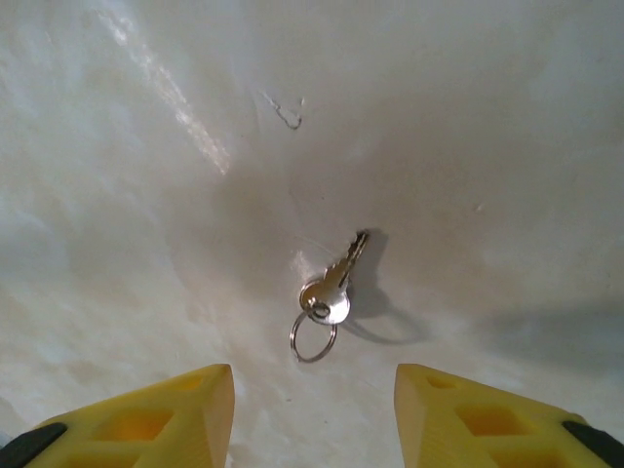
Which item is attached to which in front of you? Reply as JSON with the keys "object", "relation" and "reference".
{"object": "metal ring", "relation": "attached to", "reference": "keys"}

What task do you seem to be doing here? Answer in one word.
Grasping

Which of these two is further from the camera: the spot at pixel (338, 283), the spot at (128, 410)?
The spot at pixel (338, 283).

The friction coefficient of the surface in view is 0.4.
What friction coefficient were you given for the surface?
0.4

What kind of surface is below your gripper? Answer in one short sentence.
It is a smooth, shiny, pale surface with a marbled look.

